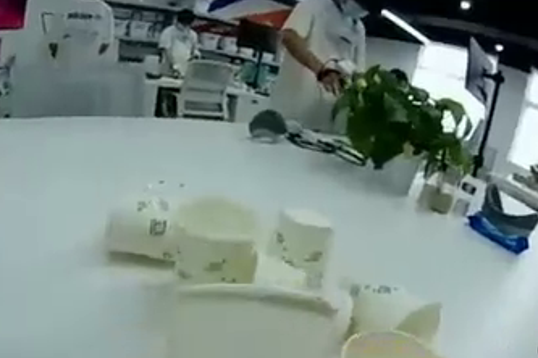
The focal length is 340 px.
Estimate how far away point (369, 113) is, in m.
0.762
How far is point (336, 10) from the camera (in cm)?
139.6
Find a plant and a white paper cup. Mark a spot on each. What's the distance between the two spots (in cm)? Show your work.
Plant: at (395, 118), depth ≈ 68.9 cm
White paper cup: at (139, 226), depth ≈ 31.0 cm
Difference in the image plane ≈ 51.8 cm
Depth difference = 68.9 − 31.0 = 37.9 cm
Distance = √(difference in the image plane² + depth difference²) = √(51.8² + 37.9²) = 64.2 cm
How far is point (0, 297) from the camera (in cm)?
24.3
